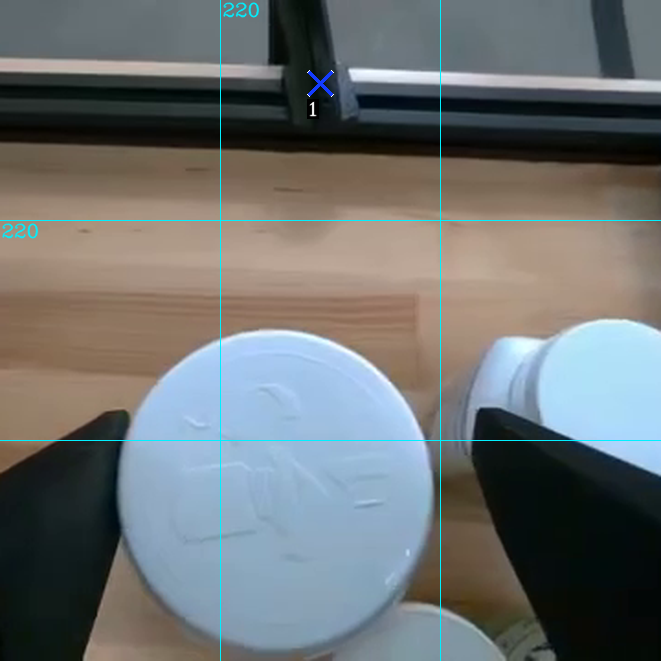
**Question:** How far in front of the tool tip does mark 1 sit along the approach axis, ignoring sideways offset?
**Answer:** Approximately 14.4 cm.

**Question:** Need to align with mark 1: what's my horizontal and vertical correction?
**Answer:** That's 1.3 cm to the right and 6.4 cm up.

